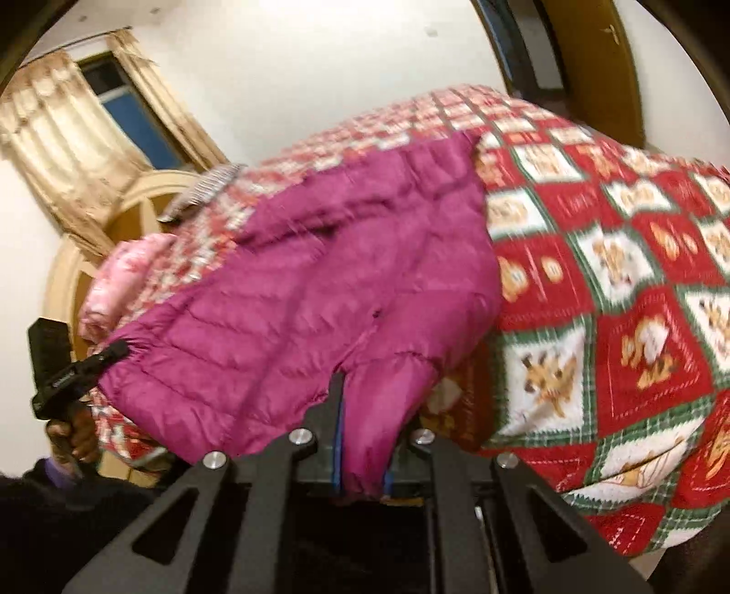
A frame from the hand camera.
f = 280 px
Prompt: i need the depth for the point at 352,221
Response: 0.303 metres.

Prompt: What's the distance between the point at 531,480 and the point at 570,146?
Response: 0.474 metres.

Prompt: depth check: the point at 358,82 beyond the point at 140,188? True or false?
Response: True.

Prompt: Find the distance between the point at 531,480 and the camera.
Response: 0.054 metres.

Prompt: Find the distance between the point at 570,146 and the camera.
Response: 0.282 metres.

